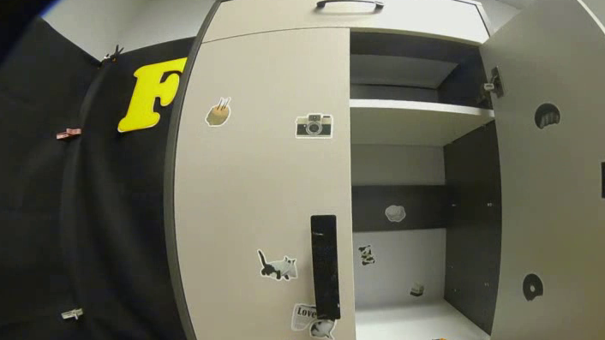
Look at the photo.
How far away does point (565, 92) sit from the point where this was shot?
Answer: Looks like 18.8 cm.
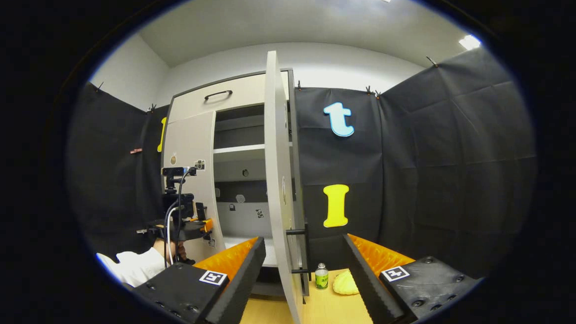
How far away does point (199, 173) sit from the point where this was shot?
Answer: Looks like 45.8 cm.
